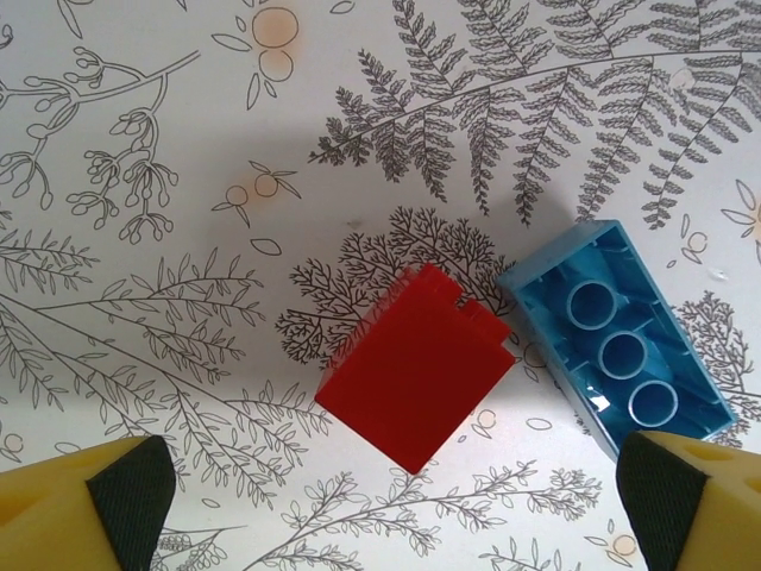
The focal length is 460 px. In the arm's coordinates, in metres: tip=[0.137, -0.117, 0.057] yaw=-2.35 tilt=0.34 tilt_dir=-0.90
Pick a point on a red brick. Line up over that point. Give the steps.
Red brick: pixel (416, 369)
Going straight down, the gripper lands at: (389, 423)
Gap right in the picture ~ 0.006 m
Gap up in the picture ~ 0.013 m
Picture right, in the arm's axes = (cos(yaw), sin(yaw)) = (cos(-2.35), sin(-2.35)) = (-0.703, -0.711)
Picture up, in the arm's axes = (-sin(yaw), cos(yaw)) = (0.711, -0.703)
Move = gap right * picture right + gap up * picture up = 0.006 * (-0.703, -0.711) + 0.013 * (0.711, -0.703) = (0.005, -0.013) m
Target = tip + move = (0.137, -0.117) + (0.005, -0.013) = (0.142, -0.130) m
Distance to move = sqrt(0.005**2 + (-0.013)**2) = 0.014 m
Lined up already (within 0.02 m)? 0.014 < 0.02, so yes
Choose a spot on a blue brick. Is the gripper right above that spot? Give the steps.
Blue brick: pixel (612, 357)
Going straight down, the gripper lands at: (389, 423)
Gap right in the picture ~ 0.062 m
Gap up in the picture ~ 0.010 m
Picture right, in the arm's axes = (cos(yaw), sin(yaw)) = (cos(-2.35), sin(-2.35)) = (-0.703, -0.711)
Picture up, in the arm's axes = (-sin(yaw), cos(yaw)) = (0.711, -0.703)
Move = gap right * picture right + gap up * picture up = 0.062 * (-0.703, -0.711) + 0.010 * (0.711, -0.703) = (-0.036, -0.051) m
Target = tip + move = (0.137, -0.117) + (-0.036, -0.051) = (0.101, -0.168) m
Distance to move = sqrt((-0.036)**2 + (-0.051)**2) = 0.062 m
Lined up (within 0.02 m)? 0.062 >= 0.02, so no
